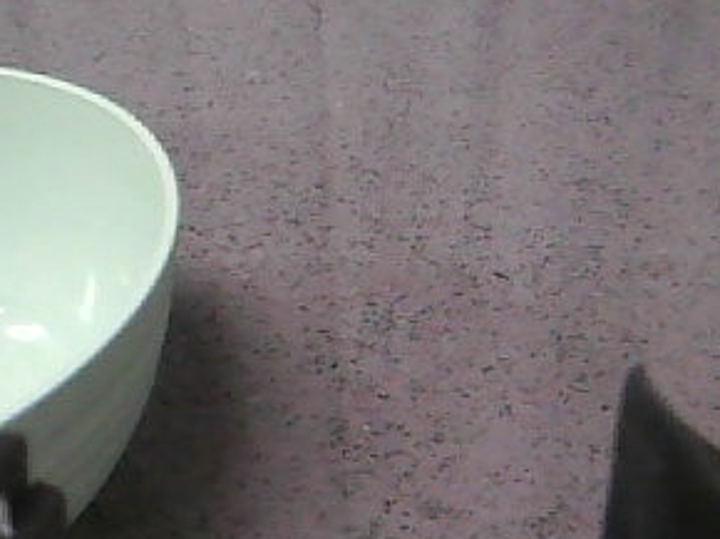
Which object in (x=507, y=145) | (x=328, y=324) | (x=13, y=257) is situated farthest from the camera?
(x=507, y=145)

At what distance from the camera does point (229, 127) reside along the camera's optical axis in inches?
21.56

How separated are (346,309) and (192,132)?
0.147 meters

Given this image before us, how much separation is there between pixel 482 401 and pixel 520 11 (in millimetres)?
301

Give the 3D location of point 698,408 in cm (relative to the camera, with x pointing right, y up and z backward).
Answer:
(10.6, -4.3, -39.6)

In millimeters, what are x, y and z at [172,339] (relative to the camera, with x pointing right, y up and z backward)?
(-66, -24, -429)

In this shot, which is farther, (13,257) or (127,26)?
(127,26)

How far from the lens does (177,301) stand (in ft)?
1.463

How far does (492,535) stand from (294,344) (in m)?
0.104

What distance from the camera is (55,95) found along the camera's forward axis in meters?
0.375

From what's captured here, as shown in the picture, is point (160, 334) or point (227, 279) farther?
point (227, 279)

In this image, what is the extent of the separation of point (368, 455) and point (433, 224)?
12.7 centimetres

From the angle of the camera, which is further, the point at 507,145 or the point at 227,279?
the point at 507,145

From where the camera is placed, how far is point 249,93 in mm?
573

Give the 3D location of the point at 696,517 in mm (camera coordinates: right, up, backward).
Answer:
(25, -18, -95)

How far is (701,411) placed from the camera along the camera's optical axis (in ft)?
1.300

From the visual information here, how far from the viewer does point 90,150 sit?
37.1 centimetres

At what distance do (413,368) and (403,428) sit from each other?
0.028m

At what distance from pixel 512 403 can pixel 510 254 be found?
0.081m

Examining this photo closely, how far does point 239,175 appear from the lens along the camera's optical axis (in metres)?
0.514

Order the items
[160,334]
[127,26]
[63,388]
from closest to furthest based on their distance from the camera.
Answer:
[63,388]
[160,334]
[127,26]

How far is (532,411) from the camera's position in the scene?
1.300ft

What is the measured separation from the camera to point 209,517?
36.3cm
